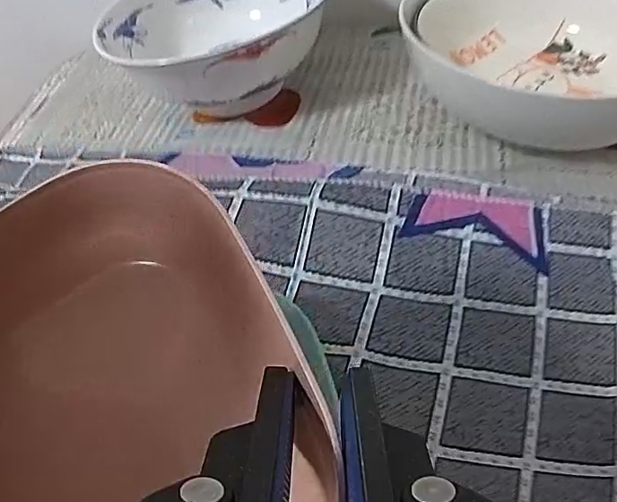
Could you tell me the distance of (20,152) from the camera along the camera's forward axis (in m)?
0.41

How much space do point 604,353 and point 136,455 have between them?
8.30 inches

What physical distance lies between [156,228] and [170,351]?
3.6 centimetres

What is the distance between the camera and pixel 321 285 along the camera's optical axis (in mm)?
286

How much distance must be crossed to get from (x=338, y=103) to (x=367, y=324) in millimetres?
186

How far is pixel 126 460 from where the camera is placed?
13.9 cm

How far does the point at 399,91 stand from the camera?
0.39 m

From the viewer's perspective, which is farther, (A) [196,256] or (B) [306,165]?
(B) [306,165]

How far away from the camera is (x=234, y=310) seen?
145 mm

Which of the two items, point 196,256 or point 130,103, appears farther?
point 130,103

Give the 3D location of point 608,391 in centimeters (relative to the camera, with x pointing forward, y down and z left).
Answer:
(22.2, 6.5, -13.8)

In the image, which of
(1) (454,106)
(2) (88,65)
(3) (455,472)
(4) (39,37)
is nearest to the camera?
(3) (455,472)

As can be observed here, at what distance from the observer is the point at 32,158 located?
40.5 centimetres

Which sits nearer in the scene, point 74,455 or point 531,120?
point 74,455

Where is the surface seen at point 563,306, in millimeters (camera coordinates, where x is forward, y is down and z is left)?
(255, 28, -127)

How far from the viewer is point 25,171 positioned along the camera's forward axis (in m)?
0.40

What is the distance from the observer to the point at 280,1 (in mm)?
422

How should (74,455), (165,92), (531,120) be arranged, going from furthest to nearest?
(165,92) > (531,120) > (74,455)

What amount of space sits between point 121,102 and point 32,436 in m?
0.35

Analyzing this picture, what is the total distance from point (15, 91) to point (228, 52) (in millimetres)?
443

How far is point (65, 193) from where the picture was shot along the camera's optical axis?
15.4 cm

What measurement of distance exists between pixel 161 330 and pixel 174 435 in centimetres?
3.0

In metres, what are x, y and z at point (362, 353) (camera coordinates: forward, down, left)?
(0.258, 0.048, -0.026)
